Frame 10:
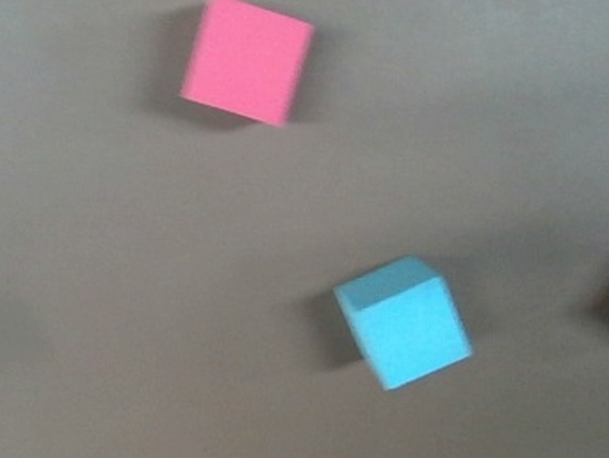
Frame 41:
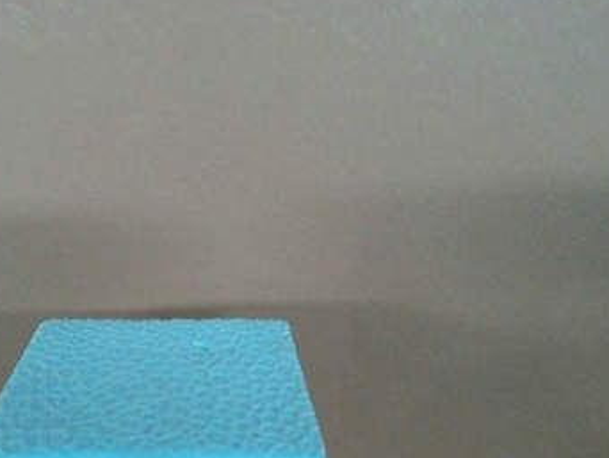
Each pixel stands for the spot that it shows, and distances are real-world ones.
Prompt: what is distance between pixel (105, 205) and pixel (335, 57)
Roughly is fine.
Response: 8 centimetres

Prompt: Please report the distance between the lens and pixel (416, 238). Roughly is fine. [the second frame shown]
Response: 21 centimetres

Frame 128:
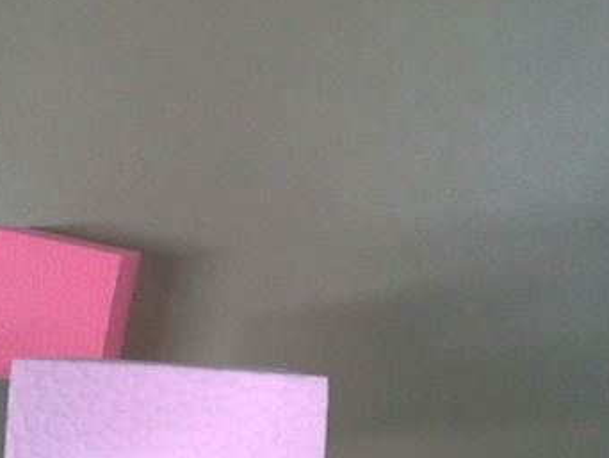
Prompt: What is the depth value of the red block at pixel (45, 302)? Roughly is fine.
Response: 27 centimetres

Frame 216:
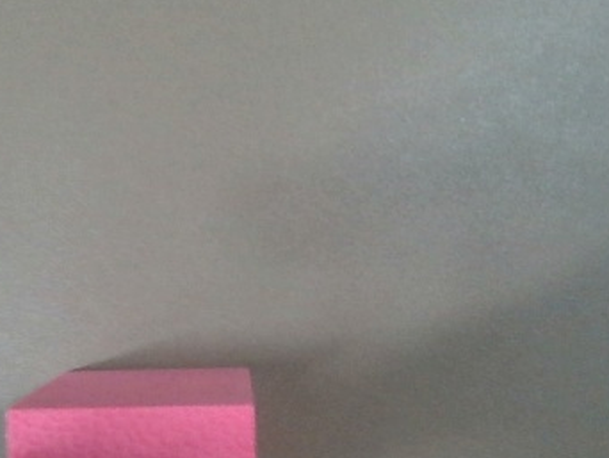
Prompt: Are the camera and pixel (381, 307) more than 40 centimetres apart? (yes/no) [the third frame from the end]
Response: no

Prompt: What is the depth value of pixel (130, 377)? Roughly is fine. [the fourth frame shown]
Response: 20 centimetres

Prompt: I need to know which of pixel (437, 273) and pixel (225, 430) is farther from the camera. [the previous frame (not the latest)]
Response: pixel (437, 273)

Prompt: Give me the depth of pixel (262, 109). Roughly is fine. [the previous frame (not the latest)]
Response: 34 centimetres

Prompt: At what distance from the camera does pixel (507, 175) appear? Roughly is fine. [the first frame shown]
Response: 51 centimetres

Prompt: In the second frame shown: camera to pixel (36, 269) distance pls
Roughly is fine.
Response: 20 centimetres

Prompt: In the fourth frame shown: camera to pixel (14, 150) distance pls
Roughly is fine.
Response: 22 centimetres

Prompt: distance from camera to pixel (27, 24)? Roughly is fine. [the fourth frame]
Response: 22 centimetres

